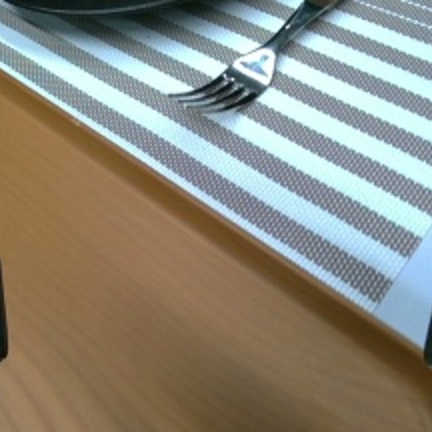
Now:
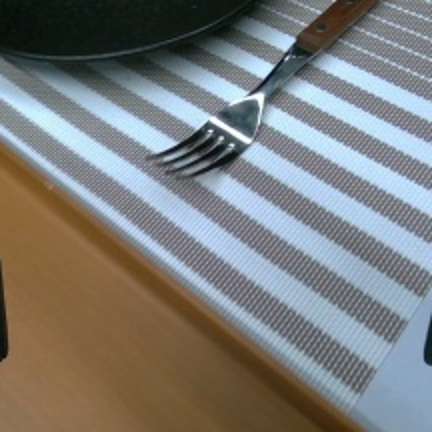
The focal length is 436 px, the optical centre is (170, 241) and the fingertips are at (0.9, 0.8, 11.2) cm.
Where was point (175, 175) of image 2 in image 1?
[194, 117]
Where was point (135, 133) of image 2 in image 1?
[153, 81]
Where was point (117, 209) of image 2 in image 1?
[140, 147]
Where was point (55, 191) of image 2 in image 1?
[79, 128]
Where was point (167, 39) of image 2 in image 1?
out of view
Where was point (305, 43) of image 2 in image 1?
out of view
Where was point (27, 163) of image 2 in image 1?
[51, 108]
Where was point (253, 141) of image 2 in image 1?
[267, 86]
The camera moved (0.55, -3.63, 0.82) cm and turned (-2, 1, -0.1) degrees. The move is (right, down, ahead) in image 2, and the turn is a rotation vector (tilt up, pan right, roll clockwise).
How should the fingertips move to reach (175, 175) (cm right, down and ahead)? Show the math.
In image 1: (194, 117)
Lens distortion: small
Corrected for the turn = (194, 117) rotated by (2, -1, 0.1) degrees = (187, 101)
Disparity in y = 101 - 175 = -74 px
Pixels from centre = 101 - 241 = -140 px
Depth = (focal length * move down - pixels from centre * move ahead) / disparity = (436 * (-3.63) - (-140) * 0.82) / (-74) = (-1582.68 - (-114.8)) / (-74) = -1467.88 / (-74) = 19.8 cm
Right of the camera = (x - centre x) * depth / focal length = (175 - 170) * 19.8 / 436 = 0.2 cm
Down from the camera = (y - centre y) * depth / focal length = (175 - 241) * 19.8 / 436 = -3.0 cm
From the fingertips = (right, down, depth) - fingertips = (0.2, -3.0, 19.8) - (0.9, 0.8, 11.2) = (-0.7, -3.8, 8.6) cm
Is that point where the fingertips would close? no
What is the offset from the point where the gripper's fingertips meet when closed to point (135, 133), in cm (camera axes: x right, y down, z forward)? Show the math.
In image 1: (153, 81)
Lens distortion: small
Corrected for the turn = (153, 81) rotated by (2, -1, 0.1) degrees = (145, 63)
Disparity in y = 63 - 133 = -70 px
Pixels from centre = 63 - 241 = -178 px
Depth = (focal length * move down - pixels from centre * move ahead) / disparity = (436 * (-3.63) - (-178) * 0.82) / (-70) = (-1582.68 - (-145.96)) / (-70) = -1436.72 / (-70) = 20.5 cm
Right of the camera = (x - centre x) * depth / focal length = (135 - 170) * 20.5 / 436 = -1.6 cm
Down from the camera = (y - centre y) * depth / focal length = (133 - 241) * 20.5 / 436 = -5.1 cm
From the fingertips = (right, down, depth) - fingertips = (-1.6, -5.1, 20.5) - (0.9, 0.8, 11.2) = (-2.5, -5.9, 9.3) cm
Is that point where the fingertips would close? no
